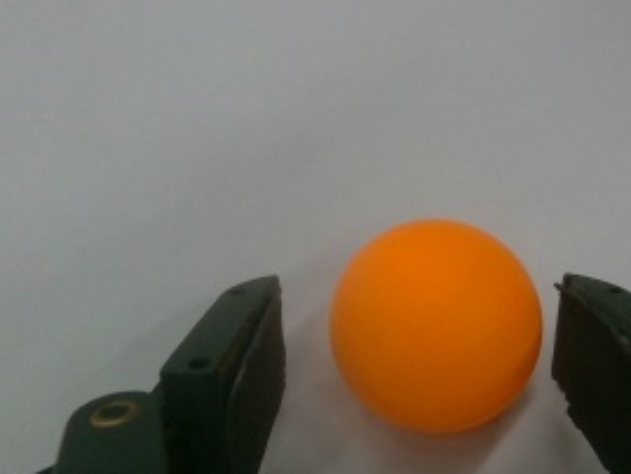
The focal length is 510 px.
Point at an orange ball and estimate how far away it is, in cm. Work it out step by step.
Position in the image: (437, 320)
Edge pixels: (424, 434), (447, 221)
Size in pixels = sqrt((447 - 424)**2 + (434 - 221)**2) = 214 px
True size ~ 3.8 cm
Distance from the camera = focal length * true size / size in pixels = 510 * 3.8 / 214 = 9.1 cm
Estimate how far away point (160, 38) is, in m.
0.164
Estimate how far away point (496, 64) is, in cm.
17.1
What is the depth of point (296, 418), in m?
0.108
